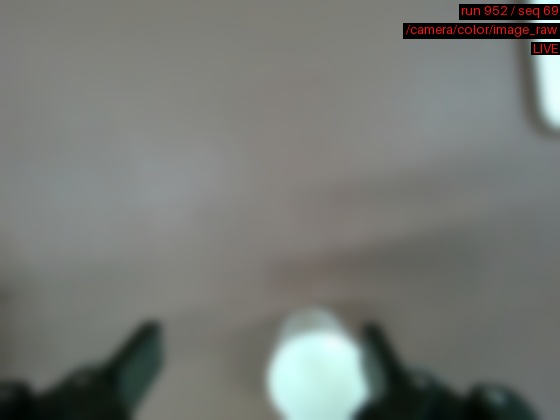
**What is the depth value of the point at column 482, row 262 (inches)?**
The point at column 482, row 262 lies at roughly 13.0 inches from the camera.

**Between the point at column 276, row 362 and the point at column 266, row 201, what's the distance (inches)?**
In the real scene, the point at column 276, row 362 and the point at column 266, row 201 are separated by 5.7 inches, point to point.

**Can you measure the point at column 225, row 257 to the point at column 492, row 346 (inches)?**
Straight-line distance, the point at column 225, row 257 to the point at column 492, row 346: 11.1 inches.

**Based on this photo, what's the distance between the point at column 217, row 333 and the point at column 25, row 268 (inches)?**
A string stretched from the point at column 217, row 333 to the point at column 25, row 268 would measure 8.0 inches.

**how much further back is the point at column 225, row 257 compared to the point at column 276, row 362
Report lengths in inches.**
Seen from the camera, the point at column 225, row 257 lies further off than the point at column 276, row 362 by about 2.8 inches.

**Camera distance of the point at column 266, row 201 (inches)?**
The picture puts the point at column 266, row 201 at a depth of 12.9 inches.

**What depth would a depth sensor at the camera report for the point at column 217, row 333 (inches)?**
Along the camera's viewing axis, the point at column 217, row 333 is 13.4 inches out.

